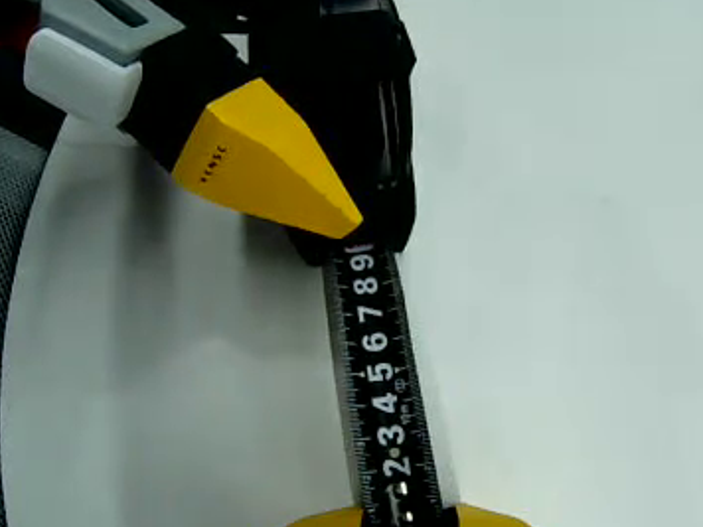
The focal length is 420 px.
Looking at point (506, 113) and point (583, 22), the camera sits closer to point (506, 113).
Point (536, 441) is at a depth of 123 millimeters.
In this image, the depth of point (194, 407) is roughly 144 millimeters.
Given point (301, 271) and point (237, 449), the farther one from the lens is point (301, 271).
